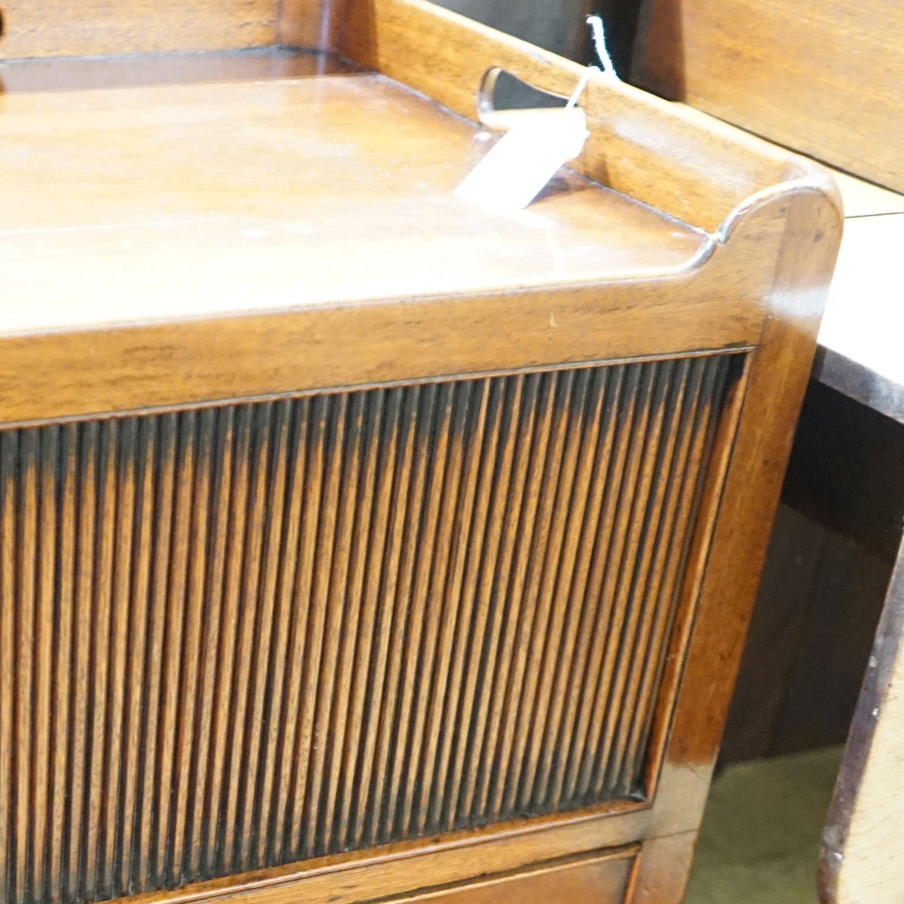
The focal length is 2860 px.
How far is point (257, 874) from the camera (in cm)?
126.8
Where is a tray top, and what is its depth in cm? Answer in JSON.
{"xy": [67, 189], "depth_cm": 127.5}
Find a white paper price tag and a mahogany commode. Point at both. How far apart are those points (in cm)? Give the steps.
White paper price tag: pixel (525, 160), depth ≈ 128.0 cm
Mahogany commode: pixel (113, 609), depth ≈ 117.3 cm
Offset across the image ≈ 28.0 cm
Depth offset = 128.0 − 117.3 = 10.7 cm
Distance = √(offset across the image² + depth offset²) = √(28.0² + 10.7²) = 30.0 cm
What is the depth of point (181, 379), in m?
1.125
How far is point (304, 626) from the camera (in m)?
1.213
